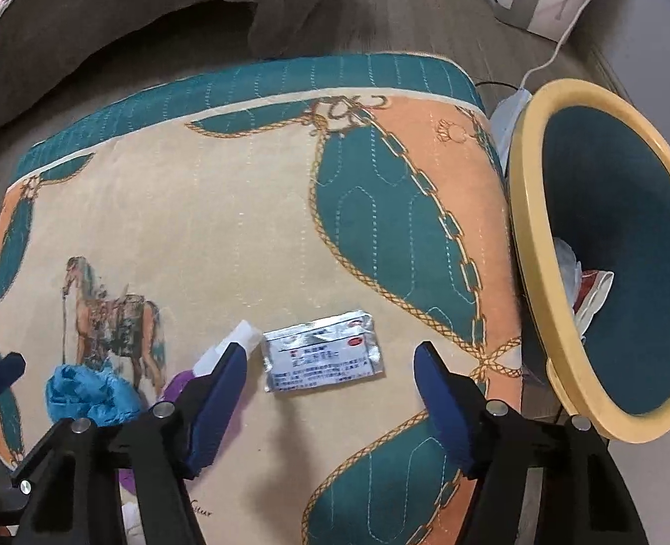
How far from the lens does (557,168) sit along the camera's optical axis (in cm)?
21.2

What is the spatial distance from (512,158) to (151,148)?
0.23 m

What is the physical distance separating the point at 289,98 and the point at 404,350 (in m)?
0.17

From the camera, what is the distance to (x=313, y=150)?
0.17 meters

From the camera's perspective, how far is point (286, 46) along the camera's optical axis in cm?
50.9

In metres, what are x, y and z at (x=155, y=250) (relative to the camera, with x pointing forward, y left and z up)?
(0.169, 0.113, 0.014)

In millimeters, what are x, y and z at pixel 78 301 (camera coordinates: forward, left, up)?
(168, 191, -22)

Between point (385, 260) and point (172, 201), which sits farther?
point (172, 201)

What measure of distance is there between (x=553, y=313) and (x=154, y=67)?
87.5cm

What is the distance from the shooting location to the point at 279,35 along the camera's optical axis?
1.576 ft

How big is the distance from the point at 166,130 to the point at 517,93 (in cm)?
51.6

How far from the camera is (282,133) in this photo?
0.567 ft

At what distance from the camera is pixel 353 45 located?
0.50 meters

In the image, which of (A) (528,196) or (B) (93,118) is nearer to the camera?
(A) (528,196)

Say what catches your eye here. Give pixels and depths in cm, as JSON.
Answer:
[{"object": "foil sachet", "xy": [322, 358], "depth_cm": 13.7}]

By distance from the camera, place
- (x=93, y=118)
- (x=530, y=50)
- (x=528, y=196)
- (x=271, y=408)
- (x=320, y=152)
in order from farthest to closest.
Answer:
(x=530, y=50) → (x=93, y=118) → (x=320, y=152) → (x=271, y=408) → (x=528, y=196)

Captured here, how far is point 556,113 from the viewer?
0.14 meters

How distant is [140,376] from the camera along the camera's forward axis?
0.503 feet
